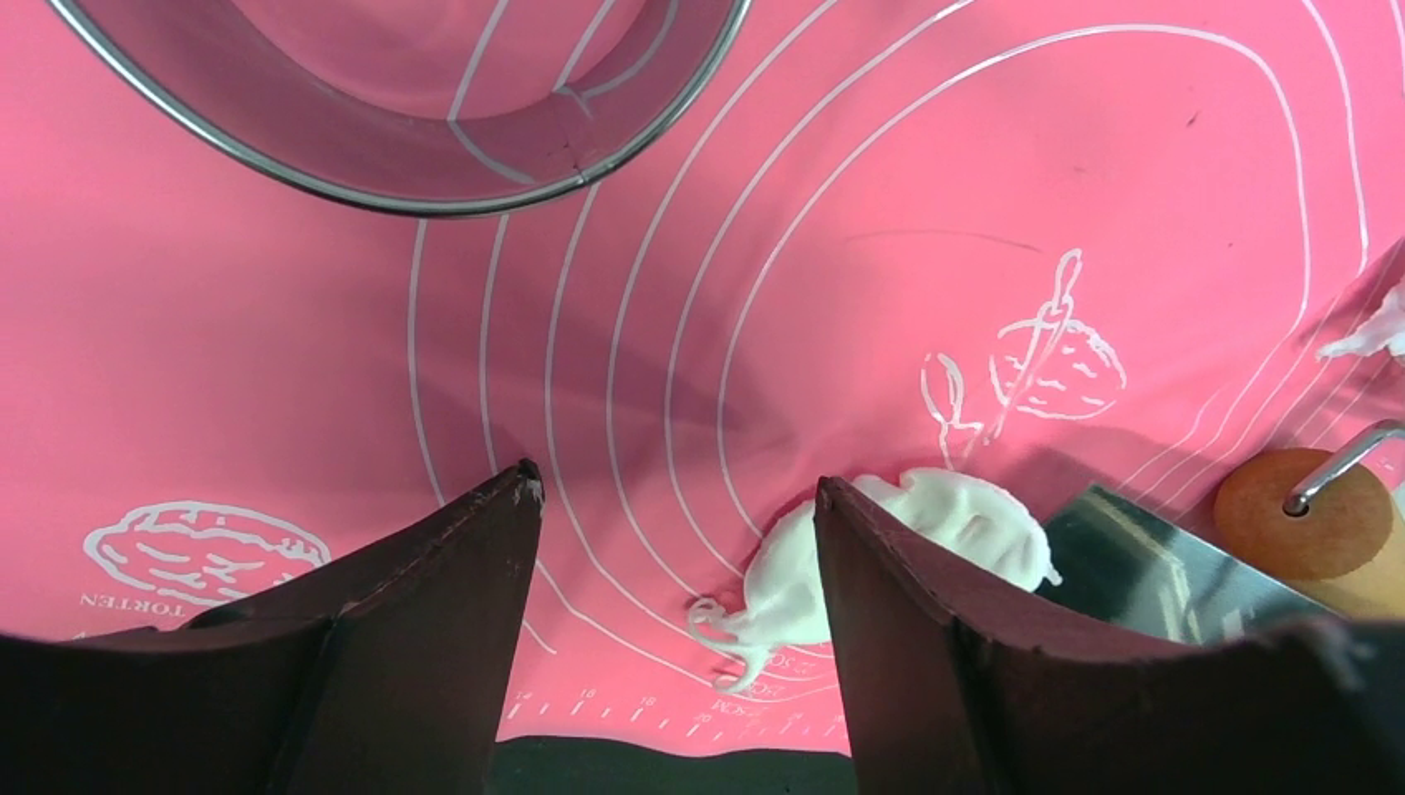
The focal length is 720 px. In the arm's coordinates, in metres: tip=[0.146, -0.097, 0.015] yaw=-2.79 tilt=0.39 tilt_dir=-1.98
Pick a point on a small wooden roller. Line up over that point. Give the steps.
Small wooden roller: at (1309, 522)
Where the gripper would land: (663, 460)
Error right in the picture ≈ 0.177 m
Error up in the picture ≈ -0.038 m
Picture right, in the arm's axes = (cos(yaw), sin(yaw)) = (cos(-2.79), sin(-2.79)) = (-0.939, -0.344)
Picture up, in the arm's axes = (-sin(yaw), cos(yaw)) = (0.344, -0.939)
Move = error right × picture right + error up × picture up = 0.177 × (-0.939, -0.344) + (-0.038) × (0.344, -0.939) = (-0.179, -0.025) m
Target = tip + move = (0.146, -0.097) + (-0.179, -0.025) = (-0.033, -0.122) m
Length of the move = √((-0.179)² + (-0.025)²) = 0.181 m
Lined up to begin with (within 0.02 m)? 0.181 ≥ 0.02, so no
